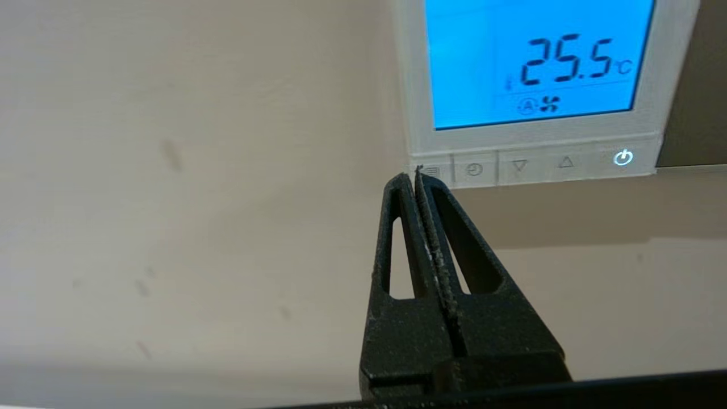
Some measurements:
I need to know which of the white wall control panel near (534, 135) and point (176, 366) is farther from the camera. point (176, 366)
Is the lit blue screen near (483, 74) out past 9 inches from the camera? no
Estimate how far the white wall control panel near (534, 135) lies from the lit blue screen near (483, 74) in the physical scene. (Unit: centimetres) approximately 2.7 centimetres
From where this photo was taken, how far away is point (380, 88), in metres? approximately 0.137 metres
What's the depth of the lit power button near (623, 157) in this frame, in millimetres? approximately 119 millimetres
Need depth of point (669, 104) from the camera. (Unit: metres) approximately 0.110 metres
